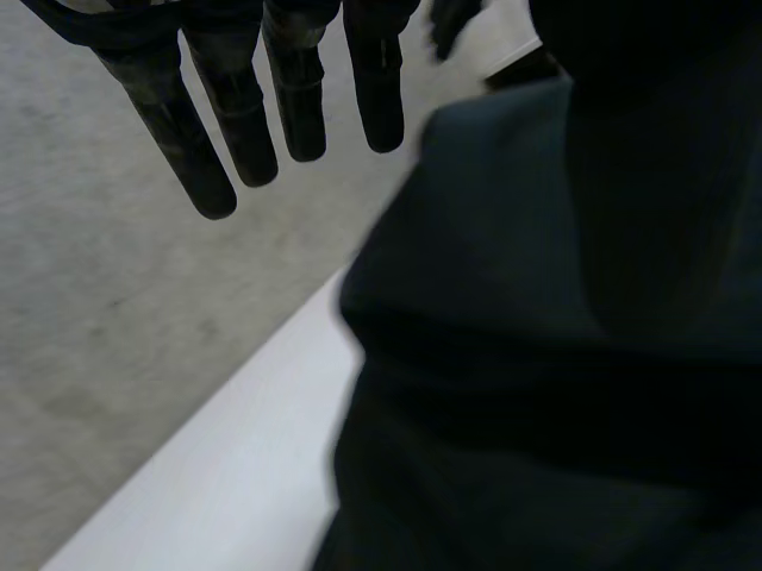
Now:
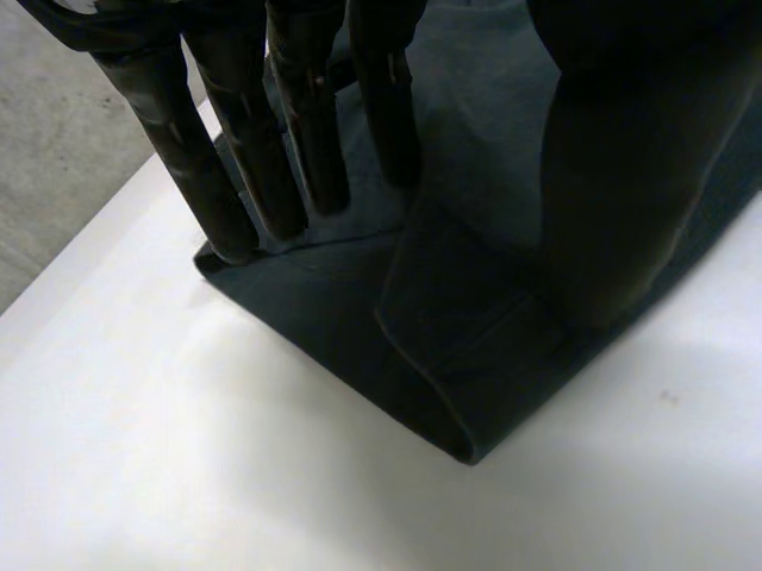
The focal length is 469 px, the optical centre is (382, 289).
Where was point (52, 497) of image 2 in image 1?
out of view
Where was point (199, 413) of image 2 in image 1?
out of view
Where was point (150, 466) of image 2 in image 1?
out of view
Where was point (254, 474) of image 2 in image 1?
out of view
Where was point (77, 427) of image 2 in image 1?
out of view
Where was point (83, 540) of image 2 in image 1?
out of view
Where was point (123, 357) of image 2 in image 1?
out of view
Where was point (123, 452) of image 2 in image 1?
out of view
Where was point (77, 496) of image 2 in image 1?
out of view
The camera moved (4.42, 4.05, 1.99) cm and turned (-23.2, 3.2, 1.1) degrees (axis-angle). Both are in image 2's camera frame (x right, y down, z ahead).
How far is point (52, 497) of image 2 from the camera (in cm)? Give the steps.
Match in image 1: out of view, so can't triangulate
Depth ≈ 20.9 cm
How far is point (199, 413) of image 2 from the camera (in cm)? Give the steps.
Match in image 1: out of view, so can't triangulate
Depth ≈ 19.8 cm
